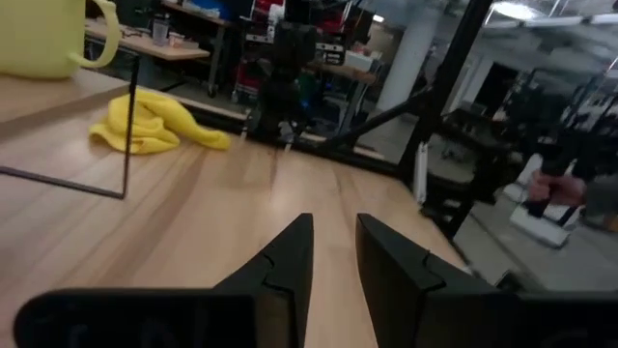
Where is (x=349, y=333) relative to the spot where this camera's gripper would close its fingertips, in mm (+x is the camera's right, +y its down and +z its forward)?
(29, 140, 209)

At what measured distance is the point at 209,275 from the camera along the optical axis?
0.328m

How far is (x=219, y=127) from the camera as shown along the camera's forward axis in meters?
0.749

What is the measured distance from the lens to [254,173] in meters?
0.589

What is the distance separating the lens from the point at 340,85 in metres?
2.983

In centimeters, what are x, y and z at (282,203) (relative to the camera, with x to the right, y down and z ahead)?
(-4.7, 4.4, 51.8)

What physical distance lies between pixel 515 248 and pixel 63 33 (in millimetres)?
3416

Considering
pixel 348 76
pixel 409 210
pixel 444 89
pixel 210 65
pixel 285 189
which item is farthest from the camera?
pixel 210 65

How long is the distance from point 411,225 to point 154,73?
4.017 m

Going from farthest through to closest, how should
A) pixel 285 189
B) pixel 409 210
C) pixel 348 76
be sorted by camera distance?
pixel 348 76 > pixel 409 210 > pixel 285 189

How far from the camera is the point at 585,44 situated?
434.3cm

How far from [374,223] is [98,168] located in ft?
1.548

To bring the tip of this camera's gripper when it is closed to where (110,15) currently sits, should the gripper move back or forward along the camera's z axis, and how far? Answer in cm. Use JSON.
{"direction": "forward", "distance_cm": 15.6}

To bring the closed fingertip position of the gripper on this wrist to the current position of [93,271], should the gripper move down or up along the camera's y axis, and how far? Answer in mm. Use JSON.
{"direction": "down", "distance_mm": 69}

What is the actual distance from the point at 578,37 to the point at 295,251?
6.064 metres

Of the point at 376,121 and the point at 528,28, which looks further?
the point at 528,28

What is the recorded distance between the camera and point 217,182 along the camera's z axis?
51.4 cm

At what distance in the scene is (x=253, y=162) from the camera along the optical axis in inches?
24.76

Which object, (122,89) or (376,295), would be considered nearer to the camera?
(376,295)

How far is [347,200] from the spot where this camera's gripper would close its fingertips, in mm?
505

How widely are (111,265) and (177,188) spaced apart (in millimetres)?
172

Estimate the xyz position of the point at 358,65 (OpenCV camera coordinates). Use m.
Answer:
(0.385, -0.903, 2.524)

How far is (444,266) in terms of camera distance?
6.8cm

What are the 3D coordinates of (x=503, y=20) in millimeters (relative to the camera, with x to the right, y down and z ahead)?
(2952, -2394, 4743)

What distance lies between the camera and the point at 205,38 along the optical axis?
4034 mm

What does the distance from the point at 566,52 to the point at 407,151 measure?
5275mm

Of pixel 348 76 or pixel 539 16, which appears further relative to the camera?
pixel 539 16
